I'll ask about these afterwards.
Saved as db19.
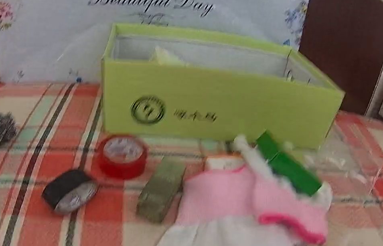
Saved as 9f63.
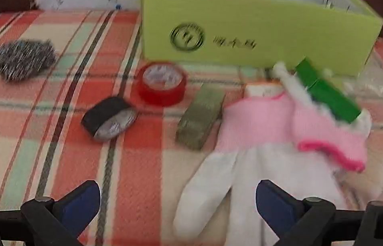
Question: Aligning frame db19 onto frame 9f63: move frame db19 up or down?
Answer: up

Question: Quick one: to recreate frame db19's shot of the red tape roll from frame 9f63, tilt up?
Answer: yes

